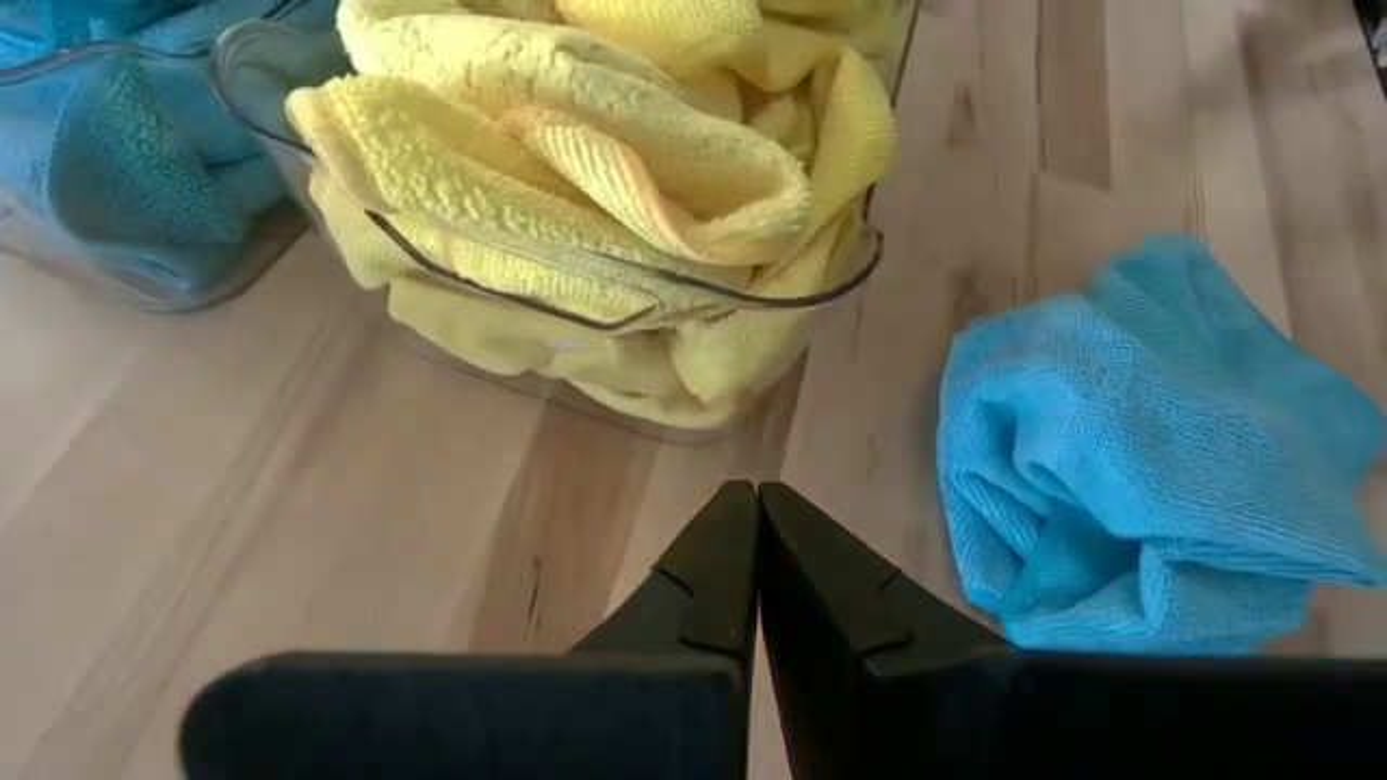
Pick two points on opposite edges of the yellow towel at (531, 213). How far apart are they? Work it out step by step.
Real size: about 14.0 cm
Edge pixels: (326, 213), (857, 213)
Size in pixels = 857 - 326 = 531 px
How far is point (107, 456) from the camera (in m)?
0.217
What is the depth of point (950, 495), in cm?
24.4
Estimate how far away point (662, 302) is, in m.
0.169
